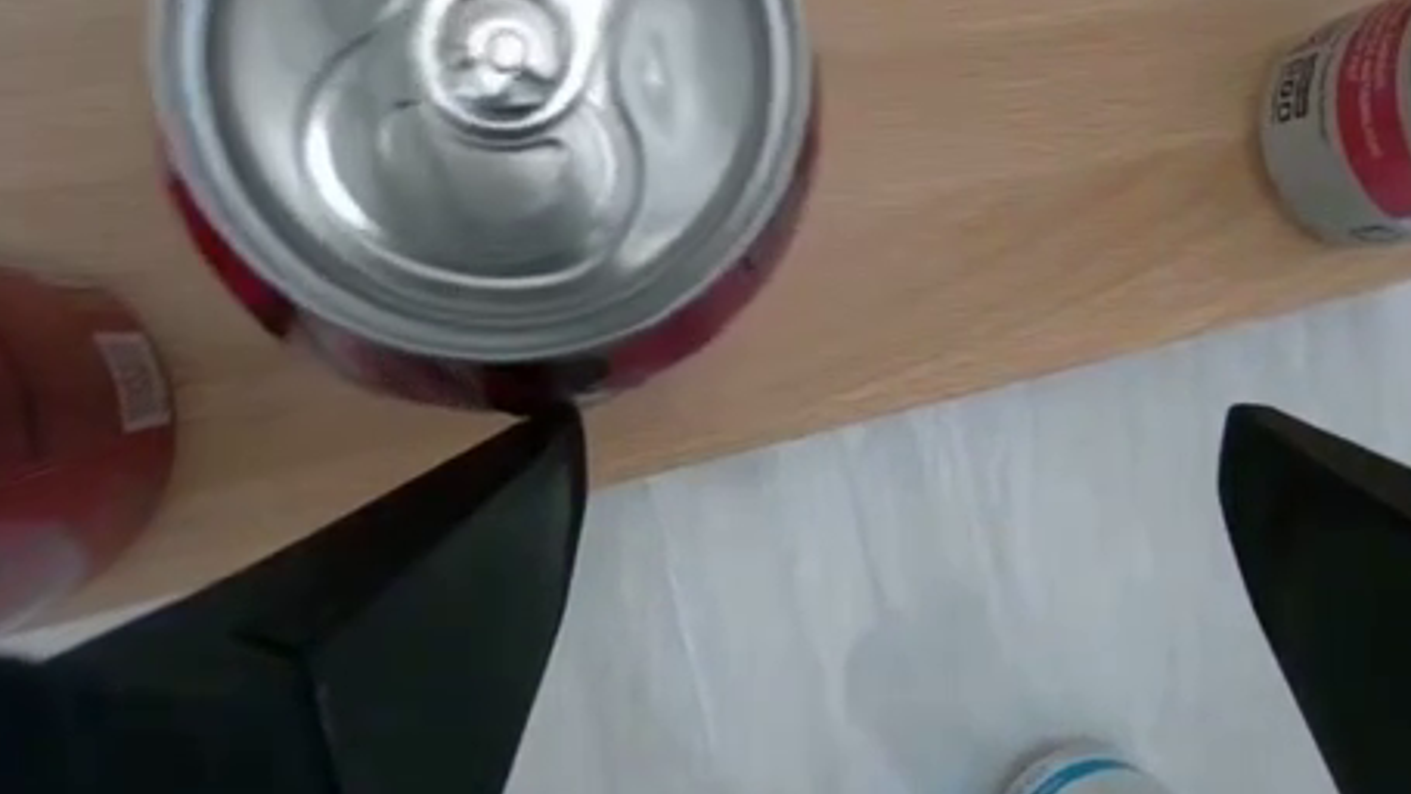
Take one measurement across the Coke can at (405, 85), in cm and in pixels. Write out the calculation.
Actual size ~ 5.5 cm
Edges: (160, 108), (808, 49)
Size in pixels = sqrt((808 - 160)**2 + (108 - 49)**2) = 651 px
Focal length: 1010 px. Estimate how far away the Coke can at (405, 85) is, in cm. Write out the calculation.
Distance = focal length * actual size / size in pixels = 1010 * 5.5 / 651 = 8.5 cm
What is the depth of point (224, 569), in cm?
18.9
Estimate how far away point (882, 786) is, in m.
0.264
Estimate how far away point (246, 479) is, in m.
0.191
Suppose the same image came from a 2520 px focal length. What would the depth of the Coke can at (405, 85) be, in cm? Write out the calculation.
Distance = focal length * actual size / size in pixels = 2520 * 5.5 / 651 = 21.3 cm
